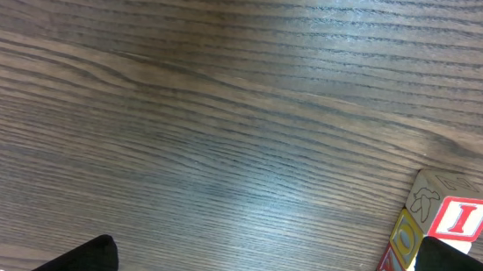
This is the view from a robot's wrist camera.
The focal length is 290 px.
1. Find the left/right offset of the pale block at [450, 207] relative to the tips of the gripper. I need it in centimeters.
10.4cm to the right, more or less.
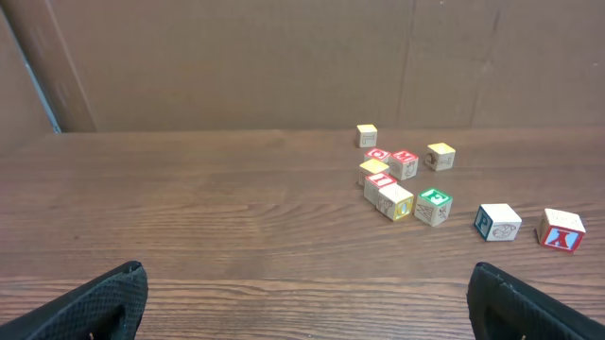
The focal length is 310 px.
2. Find the left/right offset of the pale wooden letter cube at [440, 152] relative to the tips of the gripper. I need it in centimeters.
20.2cm to the right, more or less.
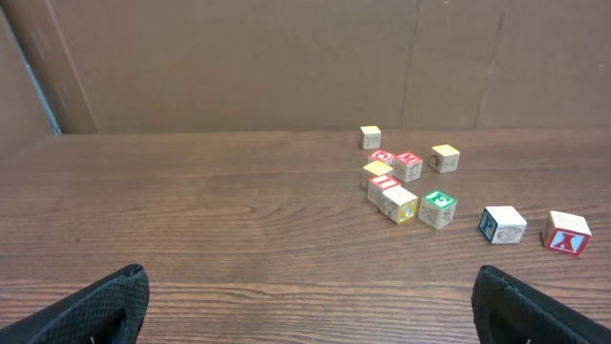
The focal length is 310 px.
3. Find the left/right offset of the pale block at [501, 221] relative to the tips of the gripper. I need it in centimeters.
20.4cm to the right, more or less.
